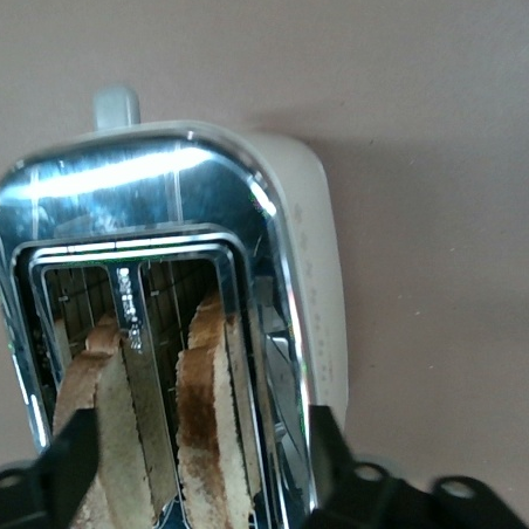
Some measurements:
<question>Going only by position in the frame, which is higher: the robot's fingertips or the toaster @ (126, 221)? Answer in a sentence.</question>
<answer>In the frame, the toaster @ (126, 221) appears higher than the robot's fingertips.</answer>
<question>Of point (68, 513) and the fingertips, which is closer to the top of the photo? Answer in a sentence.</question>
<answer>The fingertips are nearer the top of the photo than point (68, 513).</answer>
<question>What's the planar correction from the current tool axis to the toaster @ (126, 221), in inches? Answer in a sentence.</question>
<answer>The gripper should go 1.4 inches left and 2.9 inches up.</answer>
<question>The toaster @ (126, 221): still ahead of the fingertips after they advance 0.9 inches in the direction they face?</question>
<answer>Yes.</answer>
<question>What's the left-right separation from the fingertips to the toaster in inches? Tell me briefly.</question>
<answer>Looks like 1.4 inches left.</answer>
